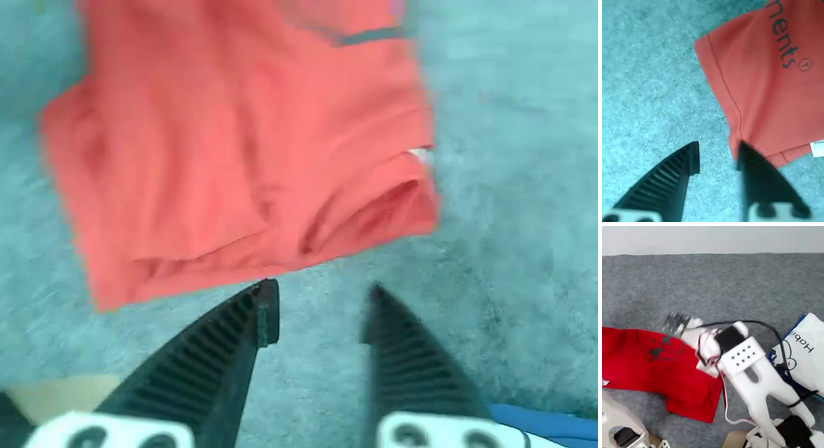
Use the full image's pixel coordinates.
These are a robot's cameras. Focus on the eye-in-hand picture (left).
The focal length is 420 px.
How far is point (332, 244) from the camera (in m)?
0.228
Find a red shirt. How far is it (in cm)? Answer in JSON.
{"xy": [235, 150], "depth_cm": 21.2}
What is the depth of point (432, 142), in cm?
22.1
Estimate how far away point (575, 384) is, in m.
0.269
